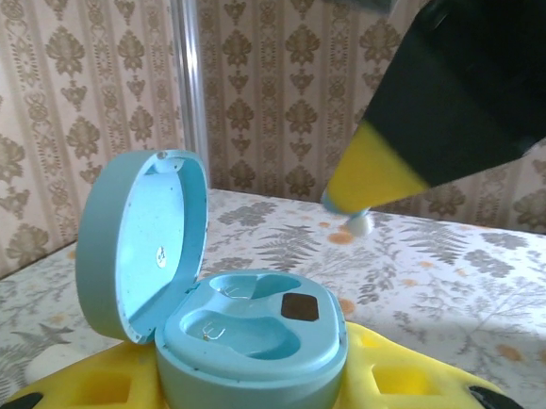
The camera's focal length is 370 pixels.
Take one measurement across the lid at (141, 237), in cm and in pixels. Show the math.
Real size ≈ 3.5 cm
Edge pixels: (129, 339), (152, 151)
Size in the image = √((152 - 129)² + (339 - 151)²) = 189 px
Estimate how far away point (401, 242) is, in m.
0.567
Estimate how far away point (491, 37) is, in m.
0.114
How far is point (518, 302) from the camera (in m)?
0.422
